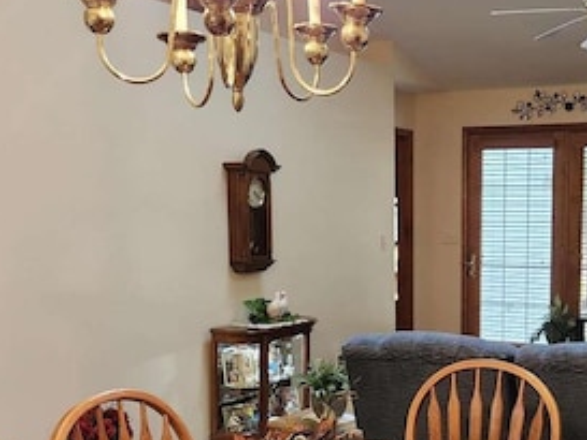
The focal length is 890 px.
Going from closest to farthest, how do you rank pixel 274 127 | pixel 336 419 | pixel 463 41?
pixel 336 419 → pixel 274 127 → pixel 463 41

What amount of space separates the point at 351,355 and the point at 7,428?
167 cm

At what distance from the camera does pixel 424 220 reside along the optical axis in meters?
7.97

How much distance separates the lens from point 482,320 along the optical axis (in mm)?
7695

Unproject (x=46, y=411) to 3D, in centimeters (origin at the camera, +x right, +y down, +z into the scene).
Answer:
(-111, 87, 421)

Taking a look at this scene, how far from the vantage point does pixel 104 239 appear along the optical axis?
4.54m

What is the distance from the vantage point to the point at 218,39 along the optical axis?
6.61ft

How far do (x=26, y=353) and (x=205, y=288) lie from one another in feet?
4.08

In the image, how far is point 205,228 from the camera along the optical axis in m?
5.16

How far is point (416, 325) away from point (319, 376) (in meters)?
3.36

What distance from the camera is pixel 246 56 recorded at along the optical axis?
2.06 metres

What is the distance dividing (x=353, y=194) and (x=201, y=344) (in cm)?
178

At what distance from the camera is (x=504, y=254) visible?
7602 mm

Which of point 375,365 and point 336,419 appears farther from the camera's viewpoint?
point 375,365

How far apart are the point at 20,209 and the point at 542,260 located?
4.66 metres

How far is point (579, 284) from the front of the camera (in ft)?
23.7

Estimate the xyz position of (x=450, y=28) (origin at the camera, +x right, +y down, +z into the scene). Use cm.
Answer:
(113, -136, 649)

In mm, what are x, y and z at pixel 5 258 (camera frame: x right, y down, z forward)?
(-1203, 178, 4043)

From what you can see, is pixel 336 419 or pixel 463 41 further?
pixel 463 41

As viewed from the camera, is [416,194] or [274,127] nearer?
[274,127]

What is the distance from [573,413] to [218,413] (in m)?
2.81

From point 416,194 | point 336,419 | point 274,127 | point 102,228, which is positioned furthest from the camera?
point 416,194

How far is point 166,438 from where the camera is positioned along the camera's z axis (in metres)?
2.33
